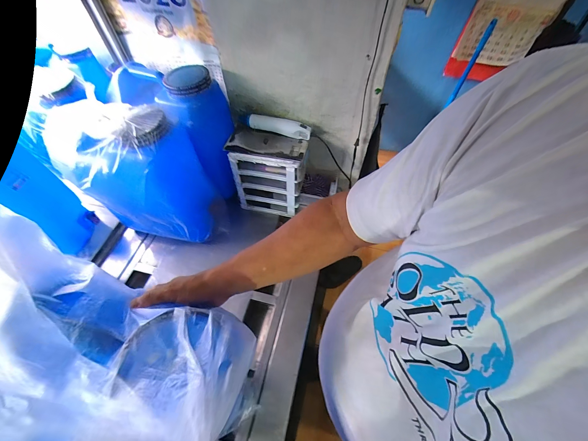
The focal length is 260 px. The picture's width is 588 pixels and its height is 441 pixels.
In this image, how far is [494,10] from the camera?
107.0 centimetres

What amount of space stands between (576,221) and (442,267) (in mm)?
87

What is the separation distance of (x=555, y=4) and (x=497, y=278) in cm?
156.4

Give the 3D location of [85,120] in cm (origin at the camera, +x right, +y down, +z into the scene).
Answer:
(-43.7, -21.1, 53.6)

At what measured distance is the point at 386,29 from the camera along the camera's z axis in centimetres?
58.7

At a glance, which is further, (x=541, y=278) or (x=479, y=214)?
(x=479, y=214)

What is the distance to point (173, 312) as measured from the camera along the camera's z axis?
0.301 meters

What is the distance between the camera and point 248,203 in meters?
0.895

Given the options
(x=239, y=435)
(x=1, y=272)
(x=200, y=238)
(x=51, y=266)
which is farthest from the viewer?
(x=200, y=238)

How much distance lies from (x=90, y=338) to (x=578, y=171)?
0.437 meters

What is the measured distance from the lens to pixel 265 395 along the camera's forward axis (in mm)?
623

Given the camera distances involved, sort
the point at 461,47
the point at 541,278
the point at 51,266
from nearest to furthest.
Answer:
the point at 541,278, the point at 51,266, the point at 461,47

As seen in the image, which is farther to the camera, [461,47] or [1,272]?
[461,47]

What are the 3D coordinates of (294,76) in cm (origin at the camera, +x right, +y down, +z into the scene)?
(0.1, -35.8, 63.3)

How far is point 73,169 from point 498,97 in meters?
0.665

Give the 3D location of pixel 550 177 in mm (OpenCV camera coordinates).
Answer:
(158, -27, 158)

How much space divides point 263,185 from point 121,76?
466mm

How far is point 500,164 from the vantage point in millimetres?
179

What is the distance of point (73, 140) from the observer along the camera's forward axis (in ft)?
1.682

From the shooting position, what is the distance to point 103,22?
66.3 centimetres

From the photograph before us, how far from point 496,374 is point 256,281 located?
28.7 cm

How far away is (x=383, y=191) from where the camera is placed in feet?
0.928

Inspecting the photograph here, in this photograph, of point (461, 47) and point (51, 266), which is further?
point (461, 47)
